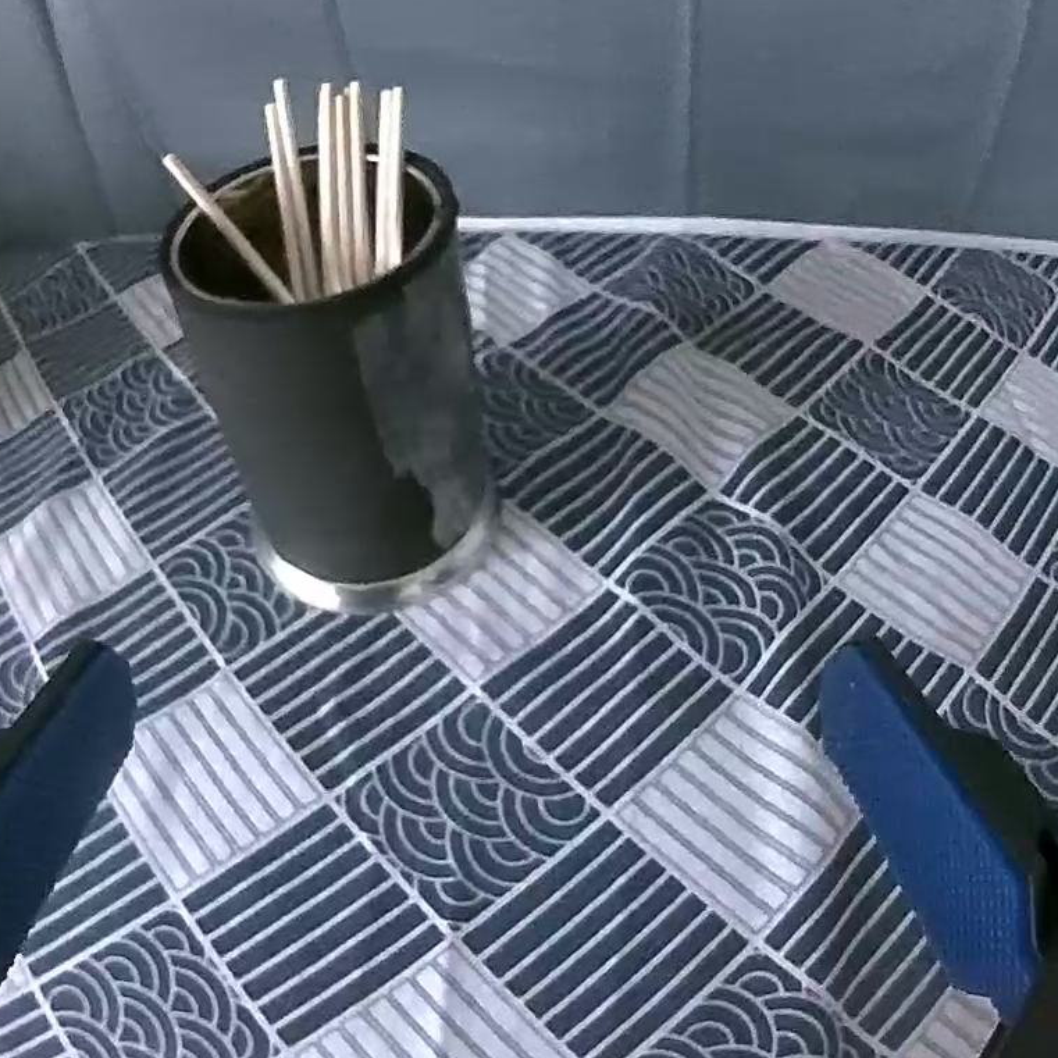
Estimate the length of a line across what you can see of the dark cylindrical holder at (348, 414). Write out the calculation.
Physical size: about 9.8 cm
Opposite edges: (218, 425), (473, 362)
Size in pixels = sqrt((473 - 218)^2 + (425 - 362)^2) = 263 px
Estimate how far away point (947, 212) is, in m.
0.494
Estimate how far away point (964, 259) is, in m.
0.481
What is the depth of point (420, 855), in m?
0.285
